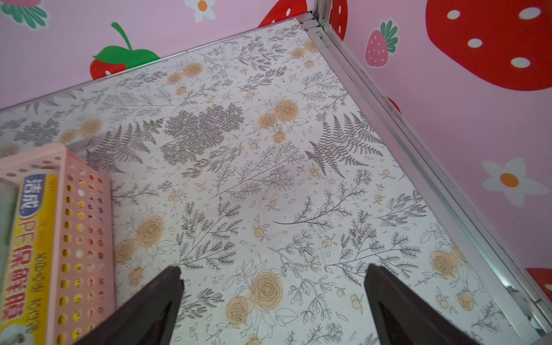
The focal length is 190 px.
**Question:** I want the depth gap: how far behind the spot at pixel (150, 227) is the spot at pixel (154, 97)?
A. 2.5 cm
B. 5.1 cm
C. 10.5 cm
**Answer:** C. 10.5 cm

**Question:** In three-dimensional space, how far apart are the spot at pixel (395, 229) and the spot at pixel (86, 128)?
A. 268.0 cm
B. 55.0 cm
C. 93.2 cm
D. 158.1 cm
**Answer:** B. 55.0 cm

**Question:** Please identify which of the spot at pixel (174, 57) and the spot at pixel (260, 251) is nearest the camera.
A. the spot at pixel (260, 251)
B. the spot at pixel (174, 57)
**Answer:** A. the spot at pixel (260, 251)

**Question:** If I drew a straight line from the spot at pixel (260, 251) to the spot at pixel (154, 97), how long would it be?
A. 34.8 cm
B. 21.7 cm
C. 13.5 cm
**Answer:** A. 34.8 cm

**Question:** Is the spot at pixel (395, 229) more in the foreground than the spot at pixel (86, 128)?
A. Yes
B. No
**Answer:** A. Yes

